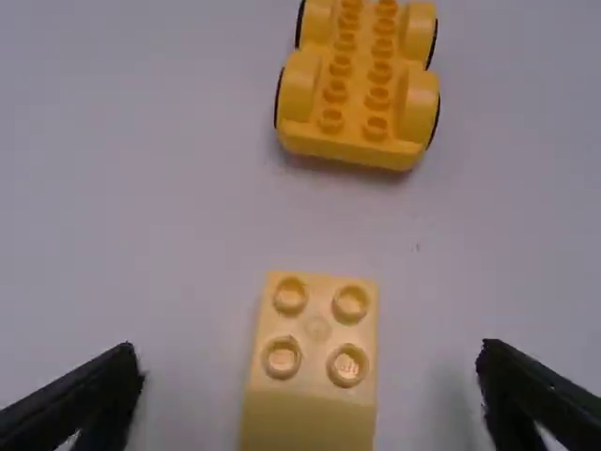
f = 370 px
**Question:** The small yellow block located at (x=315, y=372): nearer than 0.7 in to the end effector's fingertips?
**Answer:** yes

